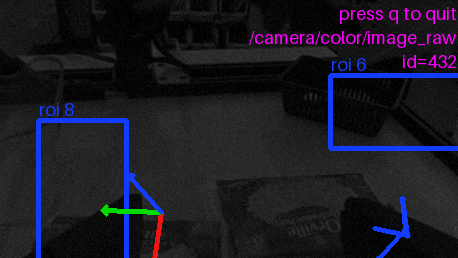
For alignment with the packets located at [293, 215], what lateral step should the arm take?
7.7 centimeters to the right.
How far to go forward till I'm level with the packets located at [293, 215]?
~24.8 centimeters.
